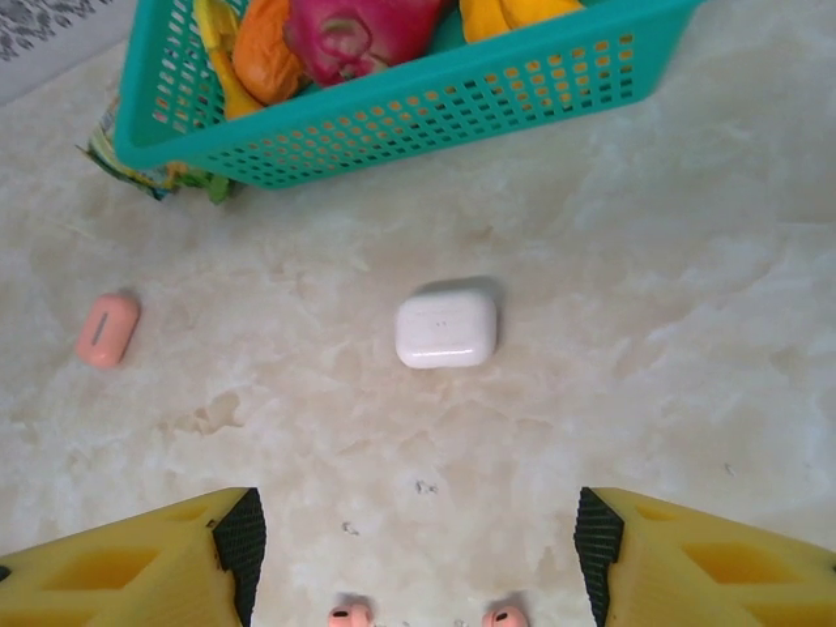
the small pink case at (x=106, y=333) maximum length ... 6.0 centimetres.
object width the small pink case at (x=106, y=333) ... 3.9 centimetres.
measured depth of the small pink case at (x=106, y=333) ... 40.0 centimetres.
